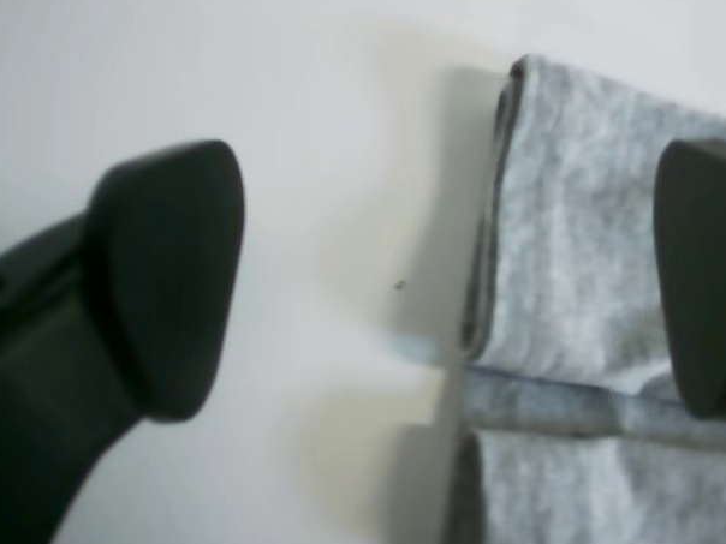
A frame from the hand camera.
the point at 625,508 depth value: 184 mm.
estimated depth of the point at 417,420: 191 mm.
the point at 103,209–the point at 13,423 distance: 24 mm.
